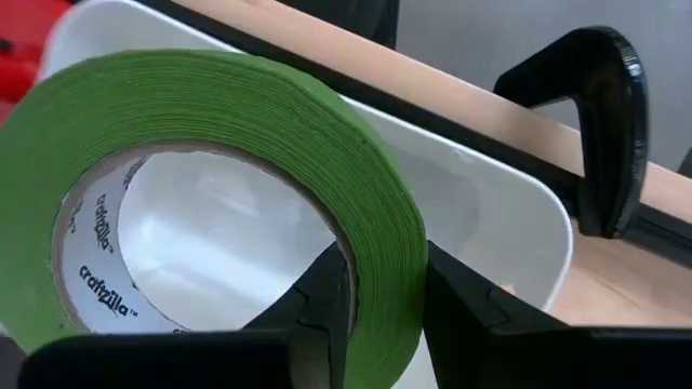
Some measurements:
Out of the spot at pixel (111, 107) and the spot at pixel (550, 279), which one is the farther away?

spot at pixel (550, 279)

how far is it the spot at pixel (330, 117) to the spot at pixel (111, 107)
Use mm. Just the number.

52

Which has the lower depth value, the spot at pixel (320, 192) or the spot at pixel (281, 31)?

spot at pixel (320, 192)

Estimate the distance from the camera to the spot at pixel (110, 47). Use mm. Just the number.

129

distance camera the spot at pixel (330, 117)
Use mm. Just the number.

80

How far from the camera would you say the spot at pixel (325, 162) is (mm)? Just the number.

83

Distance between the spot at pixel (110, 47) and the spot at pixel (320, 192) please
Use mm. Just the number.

108

